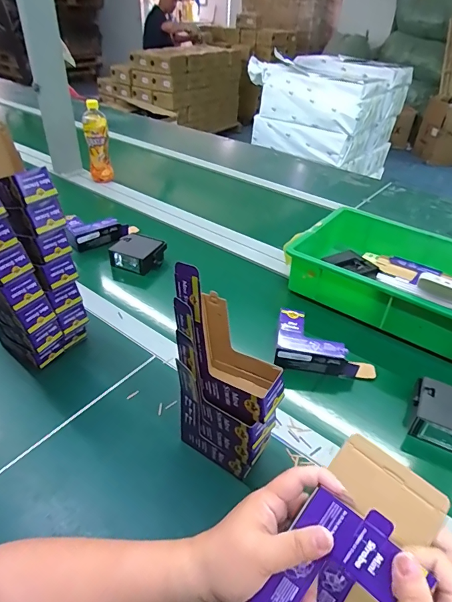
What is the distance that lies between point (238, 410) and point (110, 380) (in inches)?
10.03

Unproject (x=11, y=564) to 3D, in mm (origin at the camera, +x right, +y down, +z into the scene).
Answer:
(-181, 223, 334)

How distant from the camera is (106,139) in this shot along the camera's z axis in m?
1.11

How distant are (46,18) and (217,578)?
1.25 m

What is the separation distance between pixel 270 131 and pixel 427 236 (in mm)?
1416

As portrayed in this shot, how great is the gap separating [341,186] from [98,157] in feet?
2.45

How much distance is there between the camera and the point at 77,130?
1.22 meters

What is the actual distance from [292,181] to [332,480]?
1.25 m

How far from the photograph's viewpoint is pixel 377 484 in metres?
0.33

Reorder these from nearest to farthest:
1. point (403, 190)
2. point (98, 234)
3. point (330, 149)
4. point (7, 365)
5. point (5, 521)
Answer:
point (5, 521)
point (7, 365)
point (98, 234)
point (403, 190)
point (330, 149)

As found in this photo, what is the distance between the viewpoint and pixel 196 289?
363 millimetres

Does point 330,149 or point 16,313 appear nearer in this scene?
point 16,313

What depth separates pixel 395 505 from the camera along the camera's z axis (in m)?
0.32

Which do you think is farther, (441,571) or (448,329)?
(448,329)

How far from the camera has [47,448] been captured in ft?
1.60

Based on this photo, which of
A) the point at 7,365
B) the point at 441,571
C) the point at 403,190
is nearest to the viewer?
the point at 441,571

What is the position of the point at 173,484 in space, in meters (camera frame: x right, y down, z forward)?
(-0.064, 0.224, 0.483)

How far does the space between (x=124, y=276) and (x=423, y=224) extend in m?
0.79

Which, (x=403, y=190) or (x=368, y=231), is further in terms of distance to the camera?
(x=403, y=190)

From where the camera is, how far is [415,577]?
27.1cm

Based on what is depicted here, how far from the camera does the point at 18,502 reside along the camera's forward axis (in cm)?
43.7

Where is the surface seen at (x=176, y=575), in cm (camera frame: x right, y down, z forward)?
(-3.9, 21.4, 30.9)

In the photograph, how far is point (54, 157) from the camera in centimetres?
120.2
